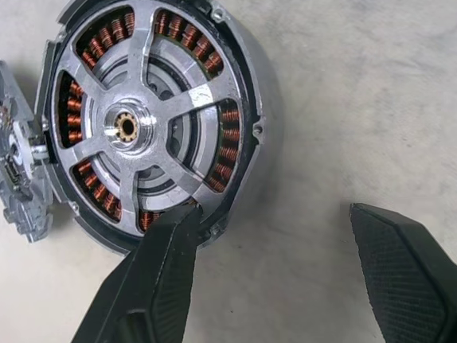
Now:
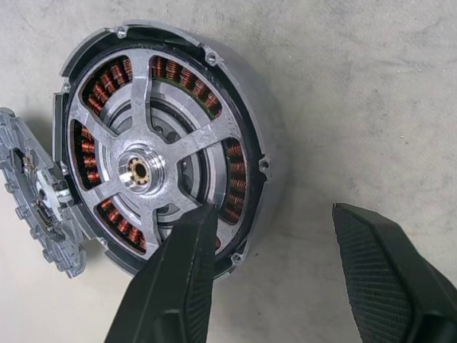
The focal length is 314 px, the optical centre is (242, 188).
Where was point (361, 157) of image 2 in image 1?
[361, 155]
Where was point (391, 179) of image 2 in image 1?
[388, 181]
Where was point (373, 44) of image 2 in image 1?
[388, 42]
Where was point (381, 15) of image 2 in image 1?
[401, 15]
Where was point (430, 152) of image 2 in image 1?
[431, 158]
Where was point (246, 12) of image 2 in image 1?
out of view
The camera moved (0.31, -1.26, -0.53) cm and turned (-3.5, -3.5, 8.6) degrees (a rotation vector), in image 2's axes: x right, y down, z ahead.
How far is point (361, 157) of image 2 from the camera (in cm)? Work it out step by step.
In image 1: (361, 155)
Lens distortion: small
Corrected for the turn = (361, 155) rotated by (3.5, 3.5, -8.6) degrees = (377, 115)
Disparity in y = 115 - 157 = -42 px
Pixels from centre = 115 - 188 = -73 px
Depth = (focal length * move down - pixels from centre * move ahead) / disparity = (314 * (-1.26) - (-73) * (-0.53)) / (-42) = (-395.64 - 38.69) / (-42) = -434.33 / (-42) = 10.3 cm
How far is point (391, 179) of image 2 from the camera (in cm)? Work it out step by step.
In image 1: (388, 181)
Lens distortion: small
Corrected for the turn = (388, 181) rotated by (3.5, 3.5, -8.6) degrees = (409, 137)
Disparity in y = 137 - 179 = -42 px
Pixels from centre = 137 - 188 = -51 px
Depth = (focal length * move down - pixels from centre * move ahead) / disparity = (314 * (-1.26) - (-51) * (-0.53)) / (-42) = (-395.64 - 27.03) / (-42) = -422.67 / (-42) = 10.1 cm
